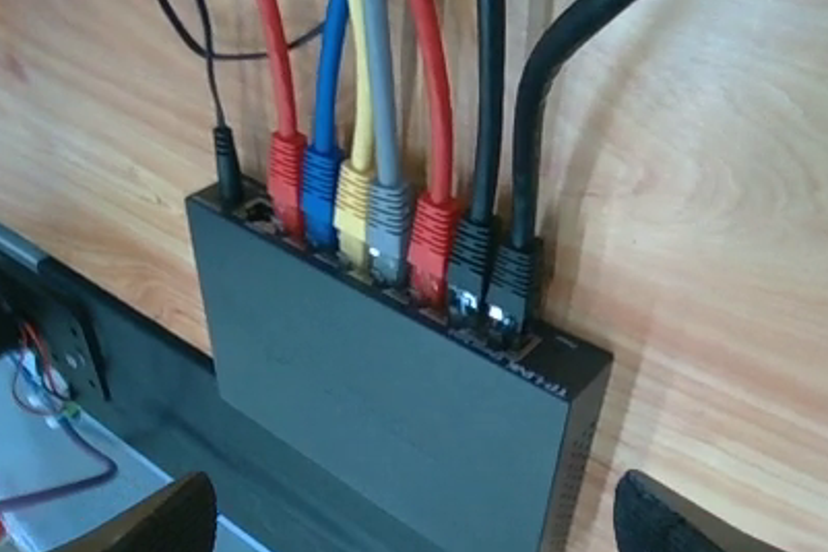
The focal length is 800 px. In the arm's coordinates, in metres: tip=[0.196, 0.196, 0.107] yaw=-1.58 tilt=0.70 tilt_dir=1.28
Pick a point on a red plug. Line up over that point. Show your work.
Red plug: pixel (434, 216)
Spot straight below the gripper: (646, 267)
Error right in the picture ≈ -0.056 m
Error up in the picture ≈ 0.002 m
Picture right, in the arm's axes = (cos(yaw), sin(yaw)) = (cos(-1.58), sin(-1.58)) = (-0.009, -1.000)
Picture up, in the arm's axes = (-sin(yaw), cos(yaw)) = (1.000, -0.009)
Move = error right · picture right + error up · picture up = -0.056 · (-0.009, -1.000) + 0.002 · (1.000, -0.009) = (0.003, 0.056) m
Goal = tip + move = (0.196, 0.196) + (0.003, 0.056) = (0.199, 0.252) m
Length of the move = √(0.003² + 0.056²) = 0.056 m
Already lined up (within 0.02 m)? 0.056 ≥ 0.02, so no
